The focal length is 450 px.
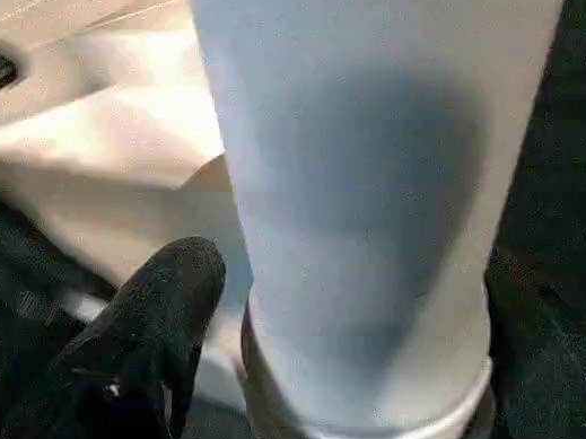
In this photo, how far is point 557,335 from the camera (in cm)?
6.6

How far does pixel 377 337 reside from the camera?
0.211 ft

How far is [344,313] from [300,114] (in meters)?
0.029

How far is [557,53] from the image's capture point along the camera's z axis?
289 mm

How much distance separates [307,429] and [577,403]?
4.4 centimetres

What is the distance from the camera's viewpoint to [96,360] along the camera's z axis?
61mm

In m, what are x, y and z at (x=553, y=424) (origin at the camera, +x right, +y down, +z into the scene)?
(0.039, 0.031, 0.065)

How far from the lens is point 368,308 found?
0.061 m

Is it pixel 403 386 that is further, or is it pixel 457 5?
pixel 403 386

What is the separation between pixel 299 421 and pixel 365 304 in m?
0.033

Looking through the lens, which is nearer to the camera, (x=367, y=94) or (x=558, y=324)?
(x=367, y=94)

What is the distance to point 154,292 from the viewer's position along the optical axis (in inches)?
2.99

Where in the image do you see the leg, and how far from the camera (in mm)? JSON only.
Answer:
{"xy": [367, 183], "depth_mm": 50}

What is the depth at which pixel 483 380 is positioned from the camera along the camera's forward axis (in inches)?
3.02

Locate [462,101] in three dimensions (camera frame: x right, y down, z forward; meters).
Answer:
(0.018, -0.012, 0.046)

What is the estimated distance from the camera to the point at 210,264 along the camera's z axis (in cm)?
8.9

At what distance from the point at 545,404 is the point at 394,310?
1.20 inches
